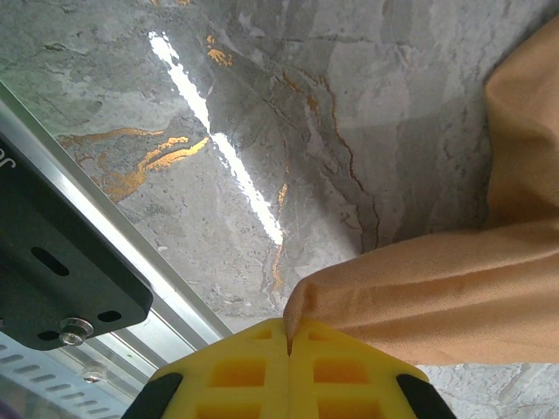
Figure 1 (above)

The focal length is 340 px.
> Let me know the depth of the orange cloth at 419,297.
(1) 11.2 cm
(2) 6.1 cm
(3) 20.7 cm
1
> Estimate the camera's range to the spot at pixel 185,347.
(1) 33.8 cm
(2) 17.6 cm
2
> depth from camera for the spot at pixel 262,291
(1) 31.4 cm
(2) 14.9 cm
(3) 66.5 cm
2
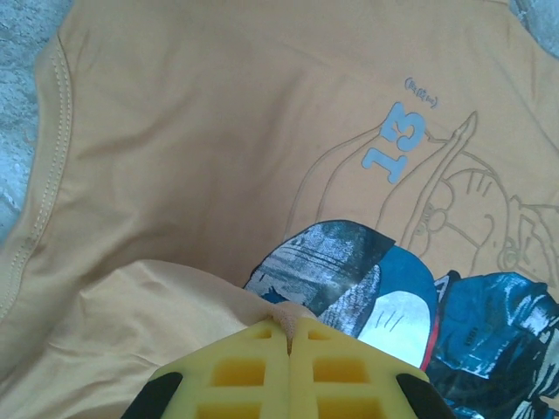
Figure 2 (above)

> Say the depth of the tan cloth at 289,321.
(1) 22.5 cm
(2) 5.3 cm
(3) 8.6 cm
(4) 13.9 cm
3
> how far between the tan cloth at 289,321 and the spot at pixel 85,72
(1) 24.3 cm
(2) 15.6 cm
2
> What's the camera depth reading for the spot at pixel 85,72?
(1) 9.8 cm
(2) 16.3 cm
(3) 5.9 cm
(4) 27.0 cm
2
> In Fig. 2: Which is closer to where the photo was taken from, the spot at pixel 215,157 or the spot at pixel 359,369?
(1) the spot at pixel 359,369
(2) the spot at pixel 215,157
1
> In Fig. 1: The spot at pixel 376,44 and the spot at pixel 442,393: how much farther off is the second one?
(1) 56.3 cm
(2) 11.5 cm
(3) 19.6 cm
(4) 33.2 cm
2
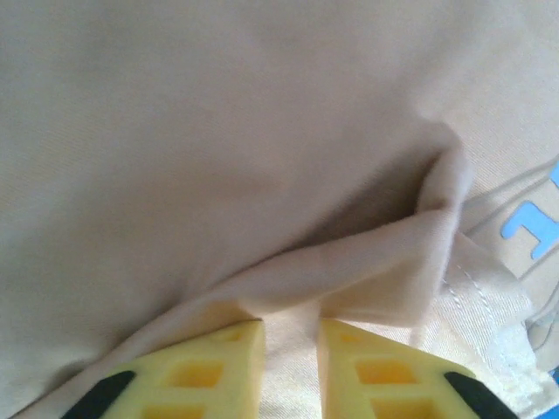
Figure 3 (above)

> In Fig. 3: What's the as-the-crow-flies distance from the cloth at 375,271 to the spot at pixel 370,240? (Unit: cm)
0.8 cm.
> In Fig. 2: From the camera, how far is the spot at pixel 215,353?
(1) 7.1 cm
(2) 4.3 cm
1
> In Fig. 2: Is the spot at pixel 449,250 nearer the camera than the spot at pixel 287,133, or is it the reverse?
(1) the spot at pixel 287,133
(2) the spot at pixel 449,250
1
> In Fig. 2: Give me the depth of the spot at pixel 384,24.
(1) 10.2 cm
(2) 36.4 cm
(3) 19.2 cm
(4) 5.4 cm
3
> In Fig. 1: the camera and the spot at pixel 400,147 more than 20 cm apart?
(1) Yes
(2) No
2
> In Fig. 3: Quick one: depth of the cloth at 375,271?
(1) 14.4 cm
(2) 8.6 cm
2
